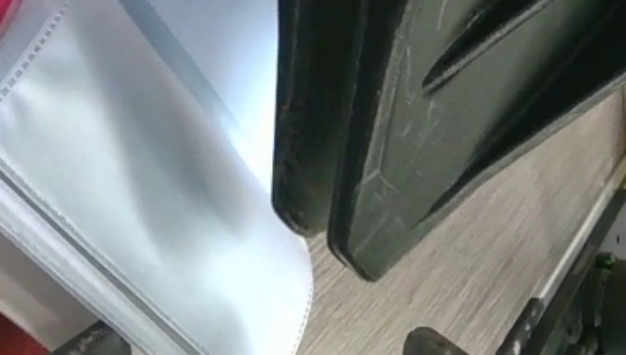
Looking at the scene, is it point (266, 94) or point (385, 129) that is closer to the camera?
point (385, 129)

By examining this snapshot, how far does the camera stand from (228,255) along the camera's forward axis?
0.519ft

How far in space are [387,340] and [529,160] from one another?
0.498 feet

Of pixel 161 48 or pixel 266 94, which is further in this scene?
pixel 266 94

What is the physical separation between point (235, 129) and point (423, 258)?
0.426ft

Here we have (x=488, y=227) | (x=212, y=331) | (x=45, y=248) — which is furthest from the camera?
(x=488, y=227)

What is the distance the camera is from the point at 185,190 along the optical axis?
0.153 metres

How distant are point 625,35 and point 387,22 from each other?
0.049 metres

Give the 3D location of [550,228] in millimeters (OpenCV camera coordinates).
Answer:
(130, 29, 399)

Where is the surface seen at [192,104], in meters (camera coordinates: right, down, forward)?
(-0.028, -0.016, 0.166)

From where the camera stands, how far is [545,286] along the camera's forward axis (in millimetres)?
394

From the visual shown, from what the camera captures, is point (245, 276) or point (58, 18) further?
point (245, 276)

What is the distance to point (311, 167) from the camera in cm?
14.6

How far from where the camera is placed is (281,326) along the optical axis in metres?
0.169

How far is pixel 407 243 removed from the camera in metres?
0.134

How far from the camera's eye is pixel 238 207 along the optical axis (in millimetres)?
166

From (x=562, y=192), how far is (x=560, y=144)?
0.088 ft

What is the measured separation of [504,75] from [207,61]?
7.6cm

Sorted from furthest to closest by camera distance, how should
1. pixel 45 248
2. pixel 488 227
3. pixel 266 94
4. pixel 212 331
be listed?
pixel 488 227, pixel 266 94, pixel 212 331, pixel 45 248

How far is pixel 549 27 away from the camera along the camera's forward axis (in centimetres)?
13.6

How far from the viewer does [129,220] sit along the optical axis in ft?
0.448

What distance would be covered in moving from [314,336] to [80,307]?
0.106 meters

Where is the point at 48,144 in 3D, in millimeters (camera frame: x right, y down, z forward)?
(-47, -6, 126)
